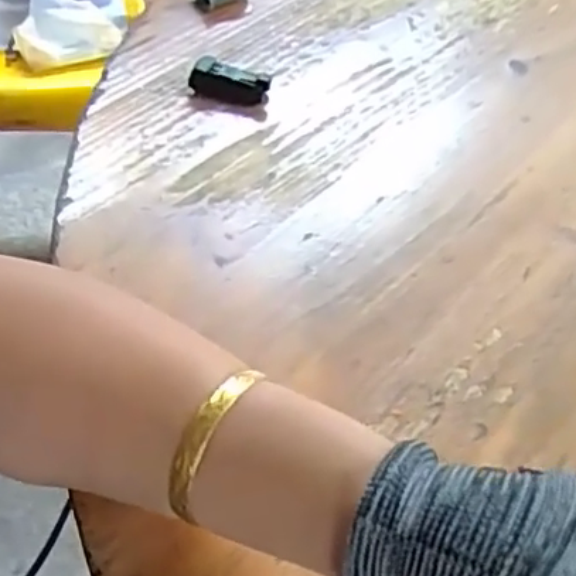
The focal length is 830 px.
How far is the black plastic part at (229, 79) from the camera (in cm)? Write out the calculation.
Opposite edges: (189, 73), (267, 97)
True span ≈ 4.8 cm
Apparent span = √((267 − 189)² + (97 − 73)²) = 82 px
Distance = focal length × true span ÷ apparent span = 830 × 4.8 ÷ 82 = 48.6 cm
